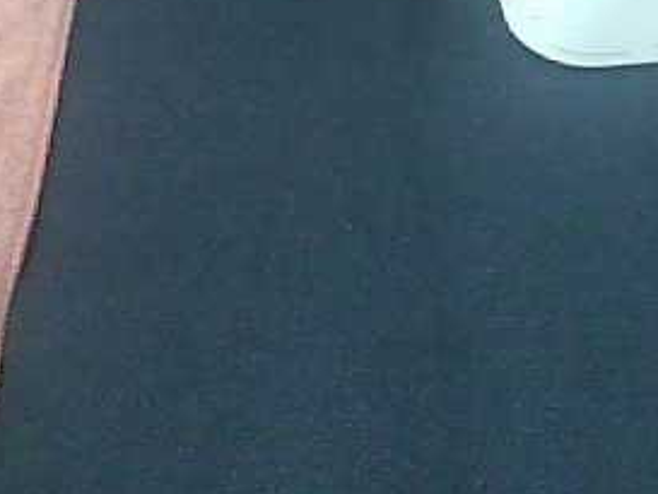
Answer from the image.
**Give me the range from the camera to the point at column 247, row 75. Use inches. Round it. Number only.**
19

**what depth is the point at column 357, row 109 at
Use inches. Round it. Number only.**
18

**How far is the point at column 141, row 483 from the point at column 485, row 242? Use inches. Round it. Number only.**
6

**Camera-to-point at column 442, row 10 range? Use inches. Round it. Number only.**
20

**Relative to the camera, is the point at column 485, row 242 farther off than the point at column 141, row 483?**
Yes.

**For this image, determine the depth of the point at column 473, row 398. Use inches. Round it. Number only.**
15

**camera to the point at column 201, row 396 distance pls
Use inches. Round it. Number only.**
15

